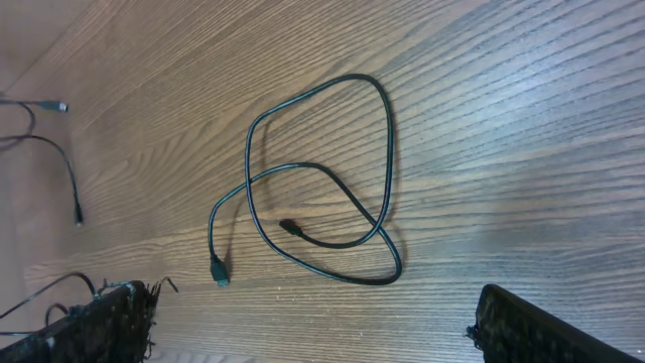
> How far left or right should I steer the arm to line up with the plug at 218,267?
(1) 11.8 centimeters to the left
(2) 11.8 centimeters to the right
1
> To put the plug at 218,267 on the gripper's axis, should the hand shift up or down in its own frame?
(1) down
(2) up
1
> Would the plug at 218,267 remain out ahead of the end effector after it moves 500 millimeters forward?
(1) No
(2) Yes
1
